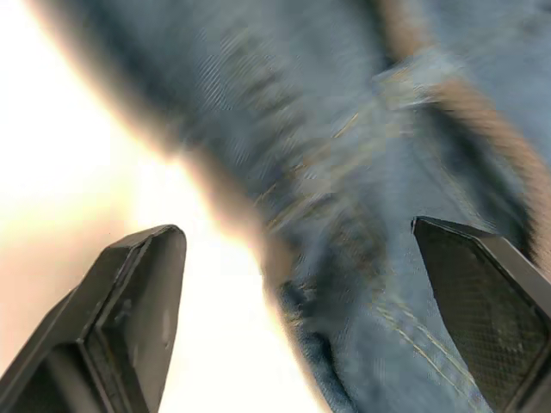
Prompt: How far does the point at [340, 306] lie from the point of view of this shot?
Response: ~0.113 m

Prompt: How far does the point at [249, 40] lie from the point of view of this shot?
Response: ~0.099 m

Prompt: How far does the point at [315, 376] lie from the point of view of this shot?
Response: ~0.115 m

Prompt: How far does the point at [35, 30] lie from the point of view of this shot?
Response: ~0.108 m

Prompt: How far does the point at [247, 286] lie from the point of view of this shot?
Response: ~0.114 m

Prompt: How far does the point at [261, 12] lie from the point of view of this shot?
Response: ~0.104 m

